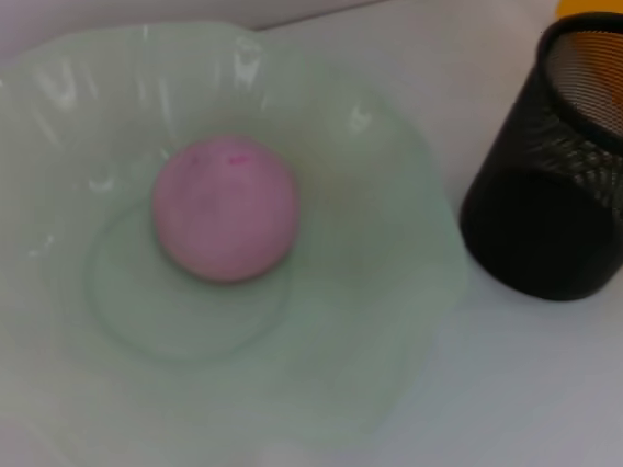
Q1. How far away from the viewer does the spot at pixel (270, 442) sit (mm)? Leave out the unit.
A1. 260

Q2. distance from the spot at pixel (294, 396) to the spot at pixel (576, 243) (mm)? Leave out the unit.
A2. 134

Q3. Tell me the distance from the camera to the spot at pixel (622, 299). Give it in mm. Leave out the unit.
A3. 328

